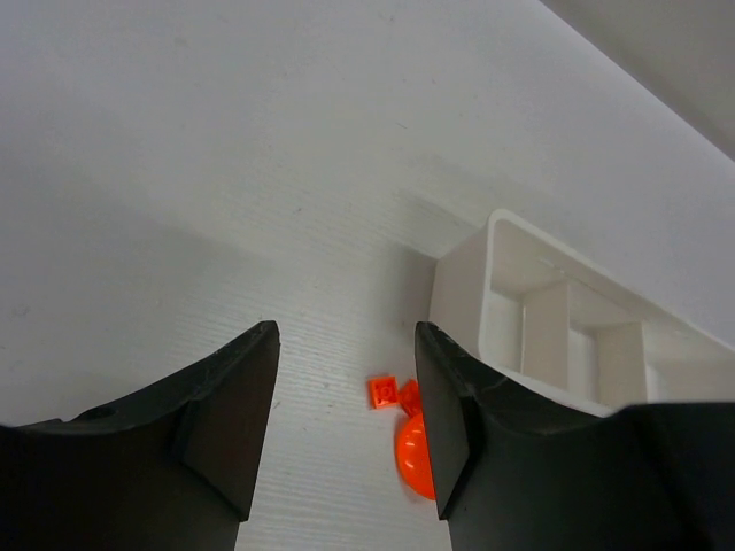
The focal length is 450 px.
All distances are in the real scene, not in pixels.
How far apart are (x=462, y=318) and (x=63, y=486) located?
211 mm

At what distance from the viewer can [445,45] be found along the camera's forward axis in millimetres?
383

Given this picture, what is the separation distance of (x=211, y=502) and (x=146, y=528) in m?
0.022

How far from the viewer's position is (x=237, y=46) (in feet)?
0.898

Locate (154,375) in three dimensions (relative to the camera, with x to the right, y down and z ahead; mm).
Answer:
(-97, 42, 200)

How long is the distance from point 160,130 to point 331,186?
0.099 m

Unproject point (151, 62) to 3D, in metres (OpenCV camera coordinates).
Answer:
(-0.119, -0.120, 0.242)

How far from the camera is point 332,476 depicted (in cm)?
22.7

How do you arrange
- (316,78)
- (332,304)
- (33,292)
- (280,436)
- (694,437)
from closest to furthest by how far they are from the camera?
(694,437) → (33,292) → (280,436) → (332,304) → (316,78)

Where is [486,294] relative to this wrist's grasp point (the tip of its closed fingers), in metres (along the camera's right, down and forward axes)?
(0.065, -0.010, 0.081)

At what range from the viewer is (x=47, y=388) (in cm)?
17.9

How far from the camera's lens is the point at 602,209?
0.434m

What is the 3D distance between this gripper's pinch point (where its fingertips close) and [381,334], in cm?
11.8

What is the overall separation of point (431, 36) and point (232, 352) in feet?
1.177

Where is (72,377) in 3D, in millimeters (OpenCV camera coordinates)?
(-124, 40, 185)

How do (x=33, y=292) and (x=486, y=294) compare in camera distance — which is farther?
(x=486, y=294)

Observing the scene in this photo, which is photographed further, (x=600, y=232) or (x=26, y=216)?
(x=600, y=232)

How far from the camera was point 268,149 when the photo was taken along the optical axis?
26.4 centimetres

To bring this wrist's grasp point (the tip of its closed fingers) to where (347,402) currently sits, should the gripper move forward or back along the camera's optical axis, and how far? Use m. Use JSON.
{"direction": "forward", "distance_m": 0.093}

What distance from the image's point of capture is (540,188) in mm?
392

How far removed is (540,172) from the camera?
399 millimetres

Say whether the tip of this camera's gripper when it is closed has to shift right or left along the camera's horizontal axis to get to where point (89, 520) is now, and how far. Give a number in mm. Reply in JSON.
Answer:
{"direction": "left", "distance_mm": 28}

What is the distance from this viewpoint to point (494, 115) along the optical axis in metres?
0.389

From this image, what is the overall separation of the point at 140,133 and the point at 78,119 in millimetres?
27

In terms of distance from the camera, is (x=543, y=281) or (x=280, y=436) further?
(x=543, y=281)

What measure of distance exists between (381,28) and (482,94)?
0.104 meters

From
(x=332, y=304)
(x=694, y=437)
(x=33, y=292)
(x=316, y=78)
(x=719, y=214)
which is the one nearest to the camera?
(x=694, y=437)
